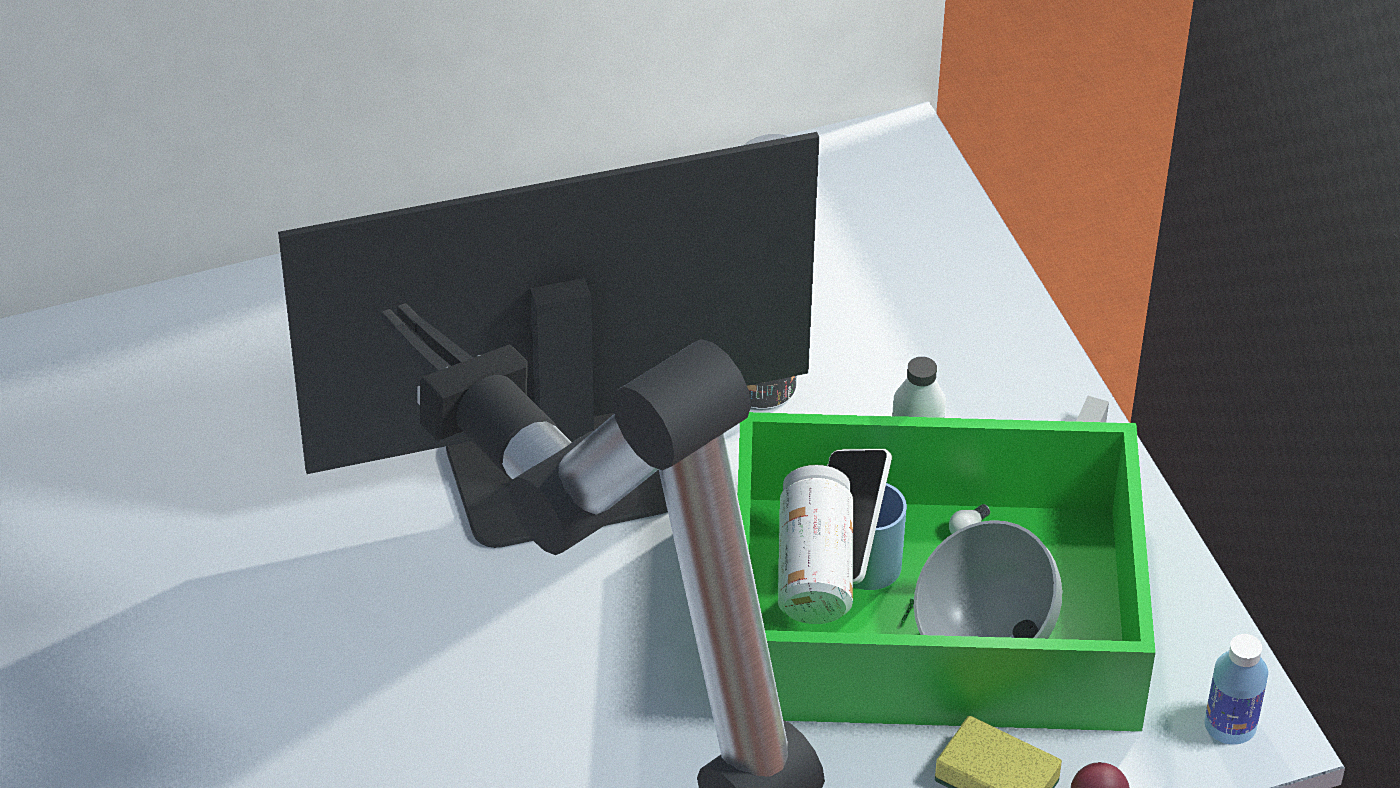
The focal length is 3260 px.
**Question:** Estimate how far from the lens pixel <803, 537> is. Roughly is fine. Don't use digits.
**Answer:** three hundred fourteen centimetres

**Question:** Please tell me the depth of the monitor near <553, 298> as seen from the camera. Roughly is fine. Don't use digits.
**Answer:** three hundred eighteen centimetres

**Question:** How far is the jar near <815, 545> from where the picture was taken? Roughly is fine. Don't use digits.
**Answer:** three hundred thirteen centimetres

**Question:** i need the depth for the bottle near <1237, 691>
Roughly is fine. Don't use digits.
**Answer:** three hundred ten centimetres

